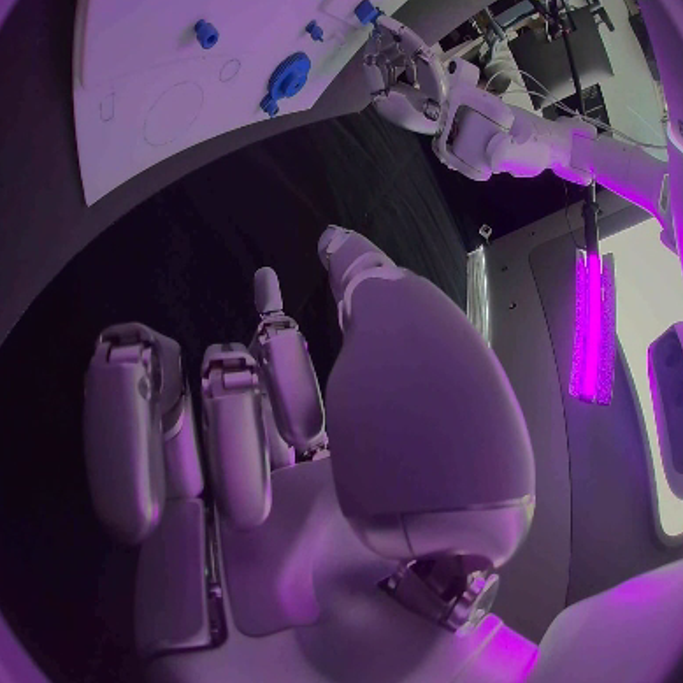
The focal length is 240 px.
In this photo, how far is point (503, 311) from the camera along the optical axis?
2.173m

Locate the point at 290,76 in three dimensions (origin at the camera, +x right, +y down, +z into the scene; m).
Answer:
(-0.059, -0.252, 0.207)

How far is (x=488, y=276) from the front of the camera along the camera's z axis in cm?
255.2

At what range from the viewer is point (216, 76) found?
144 mm

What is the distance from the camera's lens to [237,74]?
0.531 ft

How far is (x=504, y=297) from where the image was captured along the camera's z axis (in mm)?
2235

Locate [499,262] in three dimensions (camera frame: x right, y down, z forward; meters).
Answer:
(1.983, -0.758, 2.520)

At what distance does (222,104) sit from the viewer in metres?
0.185

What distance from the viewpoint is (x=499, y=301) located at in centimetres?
227.7

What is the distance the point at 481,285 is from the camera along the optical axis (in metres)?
2.582

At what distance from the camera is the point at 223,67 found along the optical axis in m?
0.140
